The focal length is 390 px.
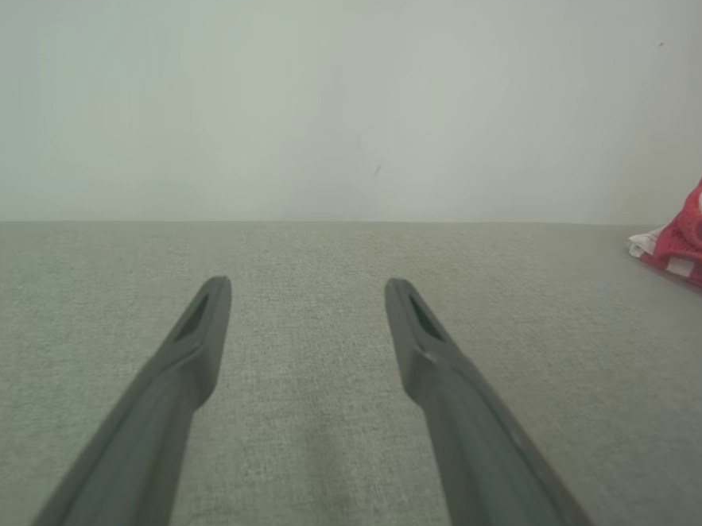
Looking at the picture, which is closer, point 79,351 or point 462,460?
point 462,460

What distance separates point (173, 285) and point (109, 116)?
0.309 m

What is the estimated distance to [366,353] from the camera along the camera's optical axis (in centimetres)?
19.8

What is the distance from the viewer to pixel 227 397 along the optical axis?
0.160m

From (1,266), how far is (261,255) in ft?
0.567

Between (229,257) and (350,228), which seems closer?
(229,257)

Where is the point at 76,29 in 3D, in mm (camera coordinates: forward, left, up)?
(361, 282, 245)

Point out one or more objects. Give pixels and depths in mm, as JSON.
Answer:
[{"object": "pale wall", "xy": [260, 96], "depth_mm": 453}]

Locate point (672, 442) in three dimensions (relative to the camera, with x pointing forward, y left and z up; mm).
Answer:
(186, -145, -81)

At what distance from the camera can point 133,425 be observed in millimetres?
60

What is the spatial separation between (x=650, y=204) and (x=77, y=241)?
87.7 cm

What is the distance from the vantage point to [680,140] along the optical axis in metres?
0.690

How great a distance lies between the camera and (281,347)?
7.51 inches

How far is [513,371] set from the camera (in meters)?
0.206

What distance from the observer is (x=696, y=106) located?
0.667m

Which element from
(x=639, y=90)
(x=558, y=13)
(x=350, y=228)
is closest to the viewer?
(x=350, y=228)

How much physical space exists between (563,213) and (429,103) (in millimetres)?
321

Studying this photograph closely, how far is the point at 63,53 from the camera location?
36.6 centimetres
